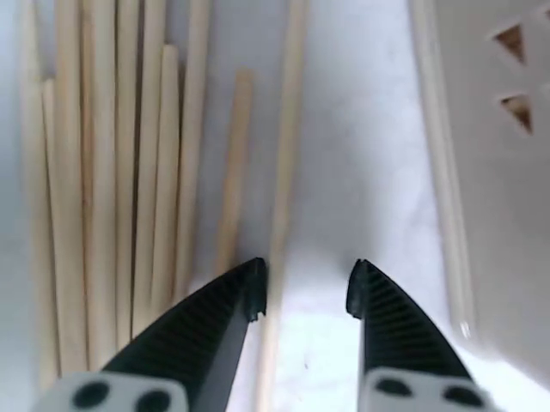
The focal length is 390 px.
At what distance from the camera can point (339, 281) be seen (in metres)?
0.146

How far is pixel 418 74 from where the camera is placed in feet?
0.453

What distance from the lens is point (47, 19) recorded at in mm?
119

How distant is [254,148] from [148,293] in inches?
2.50

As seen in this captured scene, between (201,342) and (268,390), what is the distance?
0.069 m

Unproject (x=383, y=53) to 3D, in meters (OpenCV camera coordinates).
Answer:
(0.035, -0.053, 0.135)

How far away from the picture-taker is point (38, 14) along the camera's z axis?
4.65 inches

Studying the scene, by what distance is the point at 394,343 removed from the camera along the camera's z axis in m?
0.091

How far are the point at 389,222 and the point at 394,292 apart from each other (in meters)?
0.039

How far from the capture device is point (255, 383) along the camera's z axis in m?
0.148

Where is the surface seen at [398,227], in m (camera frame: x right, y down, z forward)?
(0.044, 0.008, 0.146)

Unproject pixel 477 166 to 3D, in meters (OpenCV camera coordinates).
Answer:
(0.065, -0.013, 0.130)

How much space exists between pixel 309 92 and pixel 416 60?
0.131 ft

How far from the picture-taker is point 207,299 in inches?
4.29

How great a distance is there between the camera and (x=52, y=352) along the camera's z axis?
0.137 meters

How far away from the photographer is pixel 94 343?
0.137 metres

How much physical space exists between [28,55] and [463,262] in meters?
0.165

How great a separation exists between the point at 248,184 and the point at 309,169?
2.2 cm
